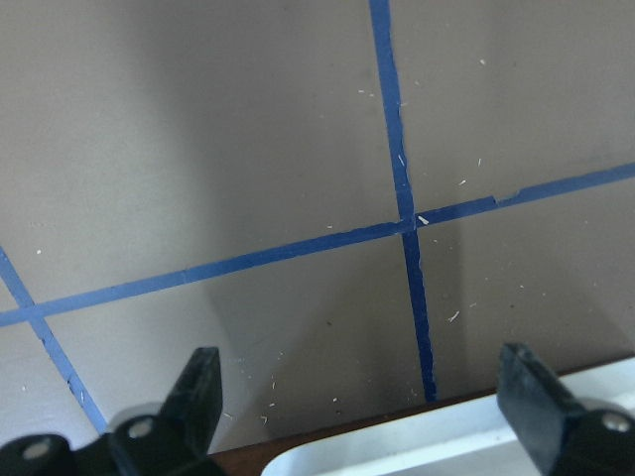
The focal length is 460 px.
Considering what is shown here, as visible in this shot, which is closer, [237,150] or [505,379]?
[505,379]

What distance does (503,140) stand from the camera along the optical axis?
26.5 centimetres

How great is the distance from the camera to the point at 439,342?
32.5 centimetres

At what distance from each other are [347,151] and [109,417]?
25.2 centimetres

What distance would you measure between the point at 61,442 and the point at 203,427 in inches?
1.52

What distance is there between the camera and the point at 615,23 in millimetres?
242

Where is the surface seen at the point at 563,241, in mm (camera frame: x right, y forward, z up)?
(153, 299, -3)

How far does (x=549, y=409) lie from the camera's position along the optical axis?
0.11 metres

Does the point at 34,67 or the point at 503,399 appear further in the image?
the point at 34,67

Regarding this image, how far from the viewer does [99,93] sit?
234 millimetres

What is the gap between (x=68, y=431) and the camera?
33.1cm

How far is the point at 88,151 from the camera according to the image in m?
0.25

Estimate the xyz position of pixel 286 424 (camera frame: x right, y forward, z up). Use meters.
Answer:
(-0.029, 0.346, -0.141)

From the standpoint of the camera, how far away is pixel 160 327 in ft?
0.98

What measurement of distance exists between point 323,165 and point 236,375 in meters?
0.16

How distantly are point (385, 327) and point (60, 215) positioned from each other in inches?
8.31

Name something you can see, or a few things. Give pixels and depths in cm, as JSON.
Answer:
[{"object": "handle", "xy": [447, 448], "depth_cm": 24.5}]

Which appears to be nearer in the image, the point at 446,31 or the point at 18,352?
the point at 446,31
